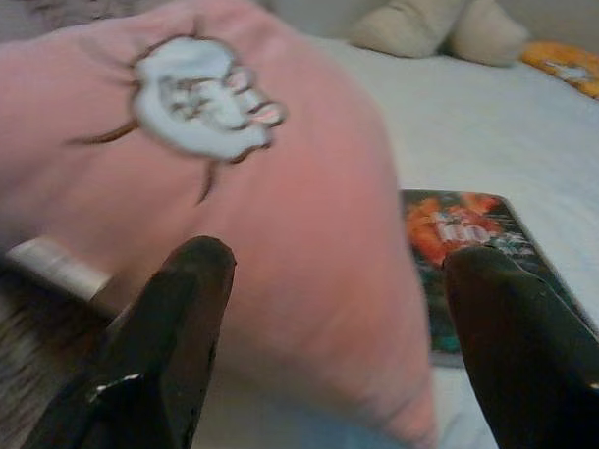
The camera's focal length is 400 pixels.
### Estimate how far from the lens pixel x=137, y=94 is.
A: 8.6 cm
B: 24.0 cm
C: 12.1 cm
D: 17.0 cm
D

### So how far away from us is the cushion at x=283, y=184 in this picture?
A: 18.0 cm
B: 27.9 cm
A

### If you measured straight from pixel x=245, y=438 to the cushion at x=283, y=184 with a ruler, what would you get?
A: 30.3 cm
B: 16.4 cm
B

### Checking: how far is pixel x=175, y=210 from my camera right now?
A: 15.7 cm
B: 27.1 cm
A

